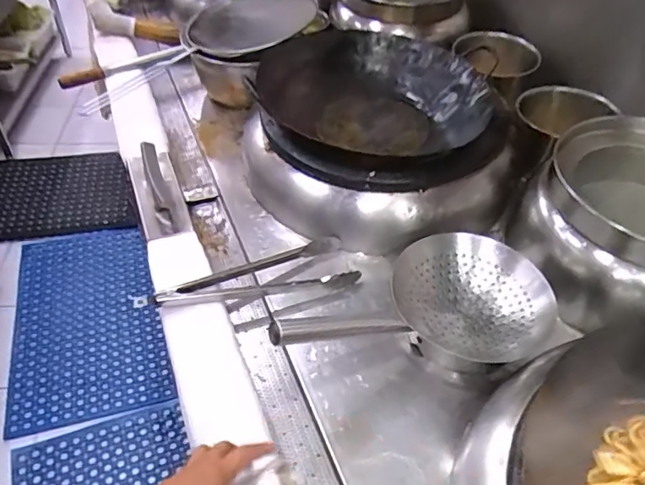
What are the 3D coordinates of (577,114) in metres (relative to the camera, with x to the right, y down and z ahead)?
(0.524, -0.264, 1.086)

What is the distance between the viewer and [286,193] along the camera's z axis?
0.973 m

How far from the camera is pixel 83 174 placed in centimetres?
221.7

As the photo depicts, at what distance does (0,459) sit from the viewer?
1413 mm

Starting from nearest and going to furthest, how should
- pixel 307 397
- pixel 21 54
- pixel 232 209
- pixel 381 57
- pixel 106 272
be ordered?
pixel 307 397, pixel 232 209, pixel 381 57, pixel 106 272, pixel 21 54

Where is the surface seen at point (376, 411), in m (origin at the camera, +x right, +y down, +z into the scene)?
(0.075, 0.233, 0.725)

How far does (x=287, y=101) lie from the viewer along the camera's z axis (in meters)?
1.094

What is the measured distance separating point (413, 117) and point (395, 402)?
0.614 m

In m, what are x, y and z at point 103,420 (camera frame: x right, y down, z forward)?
(-0.625, 0.507, 1.488)

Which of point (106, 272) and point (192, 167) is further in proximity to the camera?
point (106, 272)

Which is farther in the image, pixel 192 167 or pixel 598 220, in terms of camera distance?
pixel 192 167

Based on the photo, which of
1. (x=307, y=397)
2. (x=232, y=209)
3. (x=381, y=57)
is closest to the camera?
(x=307, y=397)

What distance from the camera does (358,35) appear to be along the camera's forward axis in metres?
1.159

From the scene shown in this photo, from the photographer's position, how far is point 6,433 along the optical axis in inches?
57.49

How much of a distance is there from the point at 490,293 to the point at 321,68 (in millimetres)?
603

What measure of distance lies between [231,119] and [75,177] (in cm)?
130.2

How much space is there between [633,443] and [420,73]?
77.7 cm

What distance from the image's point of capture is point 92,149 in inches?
95.91

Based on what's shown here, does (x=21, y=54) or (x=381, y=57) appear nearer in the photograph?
(x=381, y=57)

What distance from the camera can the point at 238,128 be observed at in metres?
1.195

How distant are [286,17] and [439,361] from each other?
0.846 meters

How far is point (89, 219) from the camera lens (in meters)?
2.078

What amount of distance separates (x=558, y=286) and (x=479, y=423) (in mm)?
323
